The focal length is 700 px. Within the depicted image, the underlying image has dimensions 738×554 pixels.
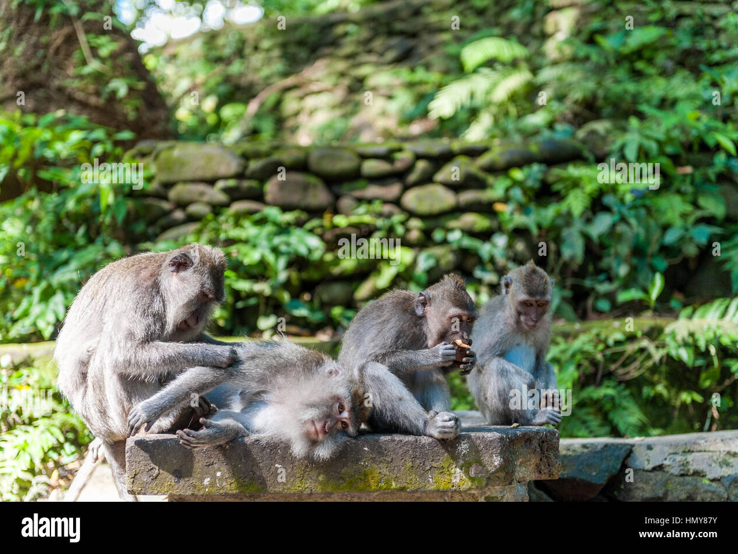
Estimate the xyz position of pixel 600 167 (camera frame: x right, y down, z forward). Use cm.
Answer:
(322, -152, 973)

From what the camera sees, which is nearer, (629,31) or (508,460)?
(508,460)

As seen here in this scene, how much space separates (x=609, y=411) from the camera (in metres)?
7.98

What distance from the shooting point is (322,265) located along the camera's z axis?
941cm

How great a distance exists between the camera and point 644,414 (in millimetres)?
8163

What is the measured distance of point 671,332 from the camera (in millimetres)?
8069

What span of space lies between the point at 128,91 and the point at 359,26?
16.5 ft

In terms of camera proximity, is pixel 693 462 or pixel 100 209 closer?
pixel 693 462

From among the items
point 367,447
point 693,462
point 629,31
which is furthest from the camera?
point 629,31

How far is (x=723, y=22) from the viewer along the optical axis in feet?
33.9

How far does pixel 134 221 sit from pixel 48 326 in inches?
84.6

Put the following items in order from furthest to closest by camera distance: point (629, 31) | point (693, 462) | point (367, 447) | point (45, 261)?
point (629, 31)
point (45, 261)
point (693, 462)
point (367, 447)

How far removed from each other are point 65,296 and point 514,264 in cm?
573

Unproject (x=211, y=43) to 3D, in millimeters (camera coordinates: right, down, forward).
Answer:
(-3231, -4787, 14345)

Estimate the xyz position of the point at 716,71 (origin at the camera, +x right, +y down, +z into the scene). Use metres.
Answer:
(5.04, -2.98, 10.15)

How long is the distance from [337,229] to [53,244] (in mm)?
3712

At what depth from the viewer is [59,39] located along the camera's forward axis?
34.7 feet

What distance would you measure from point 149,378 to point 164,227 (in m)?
5.87

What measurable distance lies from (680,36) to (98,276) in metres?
9.63

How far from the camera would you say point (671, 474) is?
6292 millimetres

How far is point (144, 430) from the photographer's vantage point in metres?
4.22

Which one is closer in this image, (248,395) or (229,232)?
(248,395)

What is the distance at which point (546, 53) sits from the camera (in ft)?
37.9
